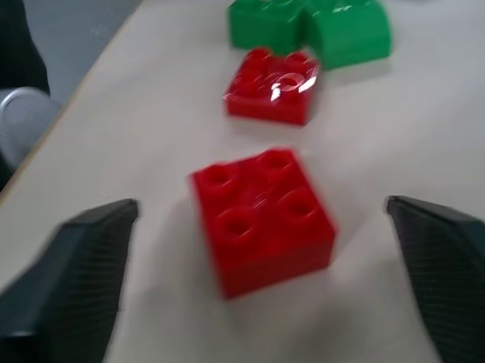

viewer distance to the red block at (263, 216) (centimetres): 10
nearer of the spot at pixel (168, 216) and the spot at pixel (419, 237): spot at pixel (419, 237)
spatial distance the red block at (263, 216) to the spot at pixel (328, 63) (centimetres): 9
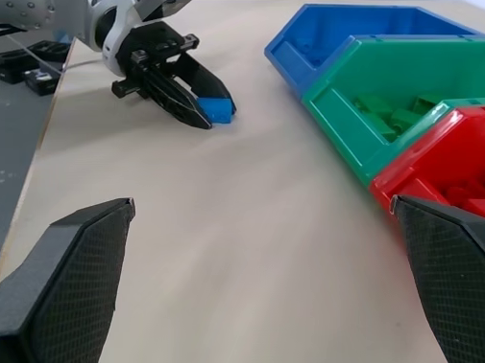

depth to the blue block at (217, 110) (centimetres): 33
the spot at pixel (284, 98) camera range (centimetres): 38
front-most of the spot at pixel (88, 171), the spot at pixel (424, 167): spot at pixel (424, 167)
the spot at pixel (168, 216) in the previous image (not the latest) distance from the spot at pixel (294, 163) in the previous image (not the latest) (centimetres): 4
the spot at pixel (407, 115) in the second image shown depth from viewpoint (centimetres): 29
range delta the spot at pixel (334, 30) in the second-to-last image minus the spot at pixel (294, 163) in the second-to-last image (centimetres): 5
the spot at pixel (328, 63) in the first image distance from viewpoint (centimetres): 16
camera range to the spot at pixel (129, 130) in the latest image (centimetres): 31
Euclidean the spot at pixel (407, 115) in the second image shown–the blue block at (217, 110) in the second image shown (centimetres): 15
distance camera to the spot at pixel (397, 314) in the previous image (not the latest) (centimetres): 9
